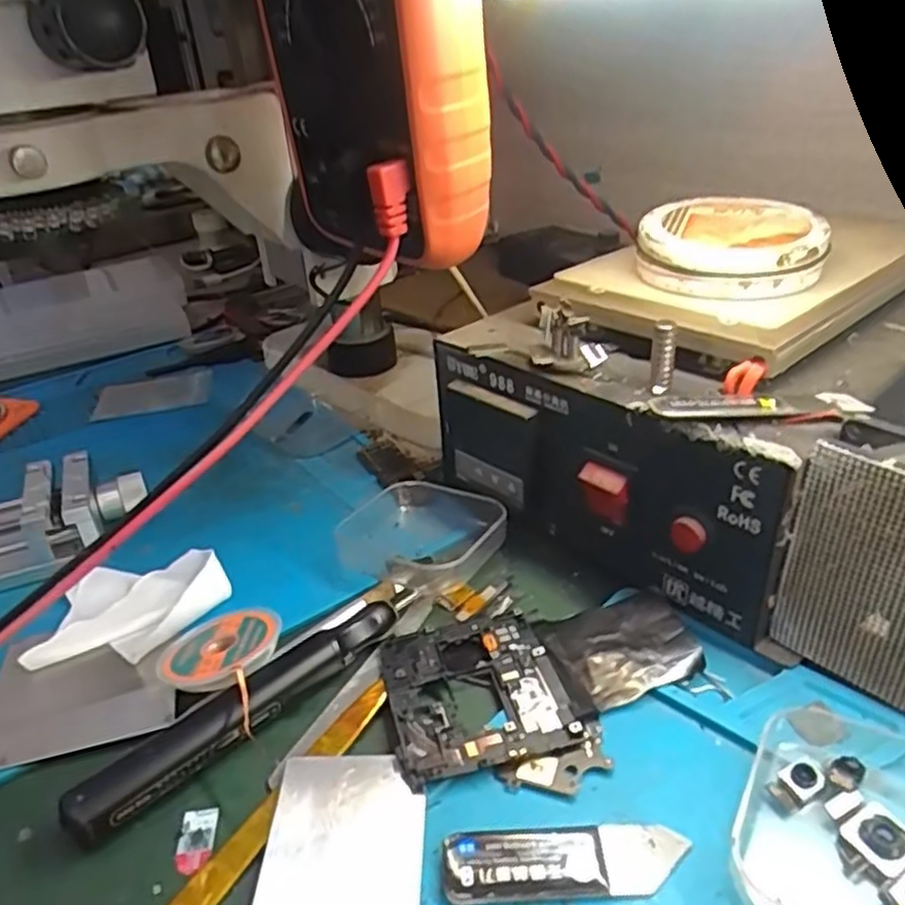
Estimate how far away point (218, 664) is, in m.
0.266
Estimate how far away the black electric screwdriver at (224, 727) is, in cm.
25.3
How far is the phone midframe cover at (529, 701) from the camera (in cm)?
26.2
